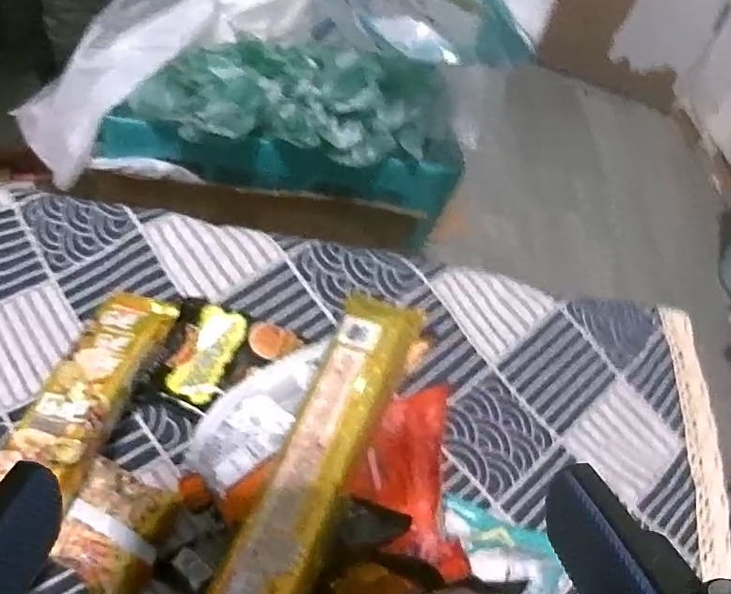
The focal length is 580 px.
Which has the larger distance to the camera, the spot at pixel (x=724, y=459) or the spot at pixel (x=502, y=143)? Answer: spot at pixel (x=502, y=143)
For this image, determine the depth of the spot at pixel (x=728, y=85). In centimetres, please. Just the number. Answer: 140
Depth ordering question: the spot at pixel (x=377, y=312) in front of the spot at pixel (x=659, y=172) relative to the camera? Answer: yep
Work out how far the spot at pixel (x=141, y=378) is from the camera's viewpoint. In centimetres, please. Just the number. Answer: 32
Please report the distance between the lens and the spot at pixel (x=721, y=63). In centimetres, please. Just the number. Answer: 140
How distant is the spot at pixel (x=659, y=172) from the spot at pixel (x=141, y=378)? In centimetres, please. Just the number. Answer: 145
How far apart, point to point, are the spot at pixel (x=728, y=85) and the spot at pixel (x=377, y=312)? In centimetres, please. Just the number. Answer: 167
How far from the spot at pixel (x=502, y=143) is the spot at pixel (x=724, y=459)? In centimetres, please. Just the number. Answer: 81
